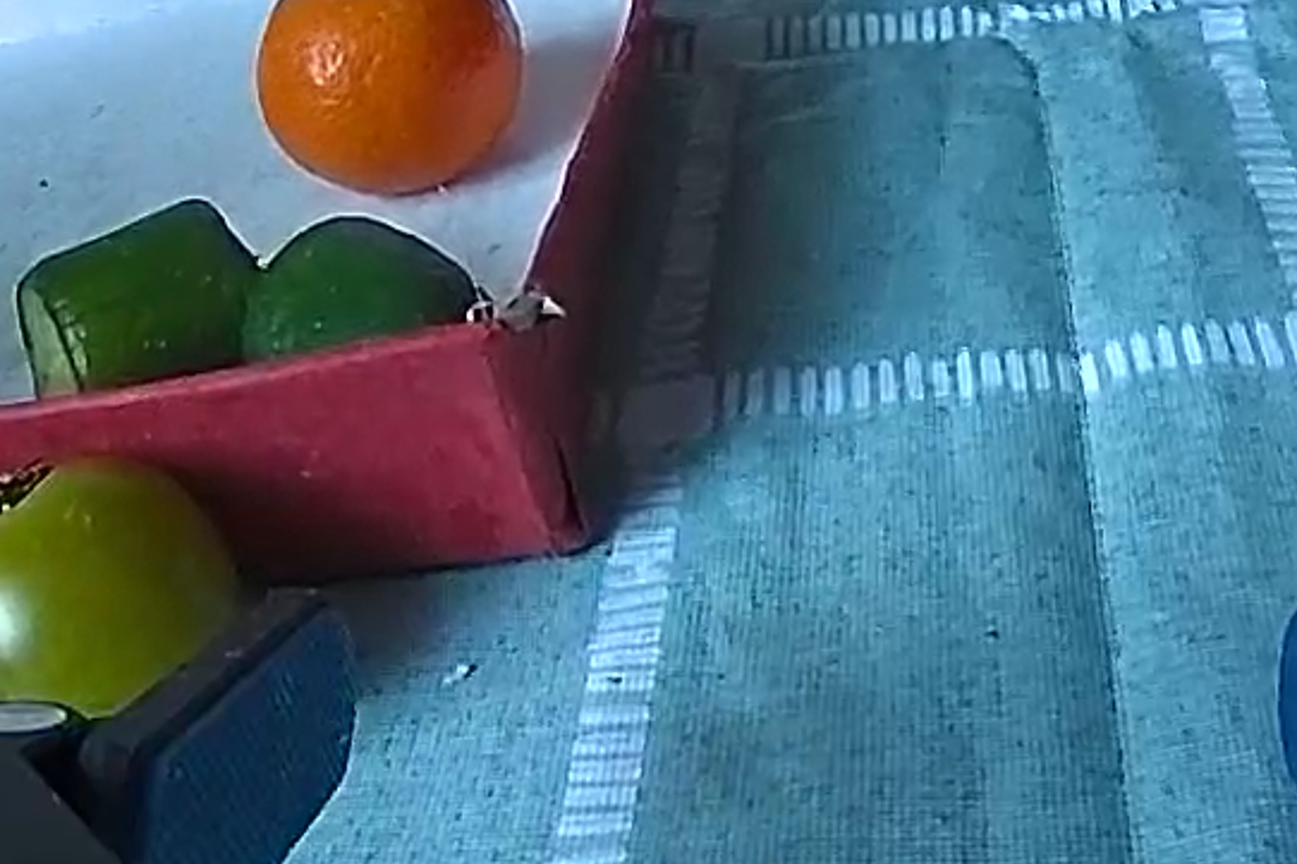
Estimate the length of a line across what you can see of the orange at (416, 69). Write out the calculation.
Physical size ≈ 4.4 cm
Opposite edges: (257, 69), (520, 69)
Size in the image = 520 - 257 = 263 px
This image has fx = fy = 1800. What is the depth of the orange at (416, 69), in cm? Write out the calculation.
Distance from the camera = focal length · physical size / size in the image = 1800 · 4.4 / 263 = 30.1 cm
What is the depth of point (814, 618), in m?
0.200
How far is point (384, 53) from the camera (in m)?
0.276
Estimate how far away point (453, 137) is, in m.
0.283
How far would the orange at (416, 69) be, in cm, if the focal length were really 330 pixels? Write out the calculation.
Distance from the camera = focal length · physical size / size in the image = 330 · 4.4 / 263 = 5.5 cm
